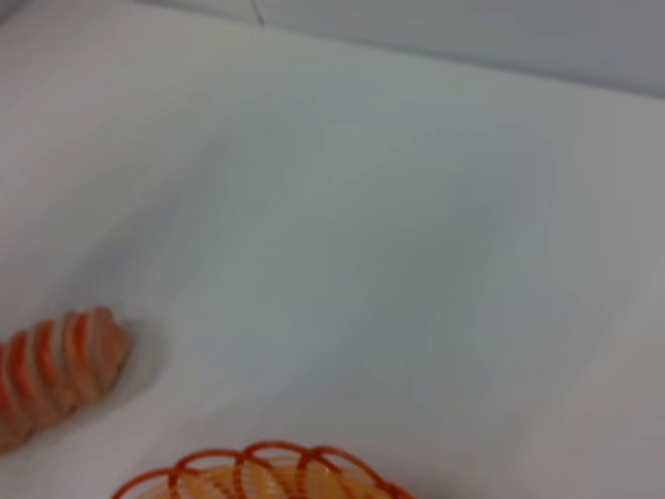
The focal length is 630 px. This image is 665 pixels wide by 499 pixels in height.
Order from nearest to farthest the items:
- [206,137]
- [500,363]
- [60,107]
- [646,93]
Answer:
[500,363], [646,93], [206,137], [60,107]

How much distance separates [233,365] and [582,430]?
186 mm

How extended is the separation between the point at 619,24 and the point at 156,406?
0.340 m

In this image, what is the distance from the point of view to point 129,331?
402 mm

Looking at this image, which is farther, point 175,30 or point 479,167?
point 175,30

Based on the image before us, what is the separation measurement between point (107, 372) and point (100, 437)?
0.036 meters

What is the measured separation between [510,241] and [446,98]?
13.8 cm

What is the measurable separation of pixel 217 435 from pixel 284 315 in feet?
0.249

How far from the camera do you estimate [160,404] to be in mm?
359

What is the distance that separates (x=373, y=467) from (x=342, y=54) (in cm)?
34.1

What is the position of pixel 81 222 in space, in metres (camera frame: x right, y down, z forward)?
(-0.199, -0.022, 0.489)

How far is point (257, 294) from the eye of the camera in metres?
0.386

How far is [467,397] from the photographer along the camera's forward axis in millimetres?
303

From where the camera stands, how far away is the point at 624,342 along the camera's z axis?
295mm

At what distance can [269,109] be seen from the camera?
0.501m

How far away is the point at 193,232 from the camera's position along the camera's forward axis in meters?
0.440

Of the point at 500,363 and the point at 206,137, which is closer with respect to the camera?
the point at 500,363

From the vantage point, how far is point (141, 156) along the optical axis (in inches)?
20.40

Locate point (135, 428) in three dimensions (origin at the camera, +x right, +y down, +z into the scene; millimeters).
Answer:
(-114, 99, 354)

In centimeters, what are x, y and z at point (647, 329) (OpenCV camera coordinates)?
(14.4, 3.6, 29.6)

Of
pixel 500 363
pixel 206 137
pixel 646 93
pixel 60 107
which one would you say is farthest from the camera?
pixel 60 107

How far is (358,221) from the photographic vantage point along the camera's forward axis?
396 mm

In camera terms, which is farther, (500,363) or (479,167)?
(479,167)
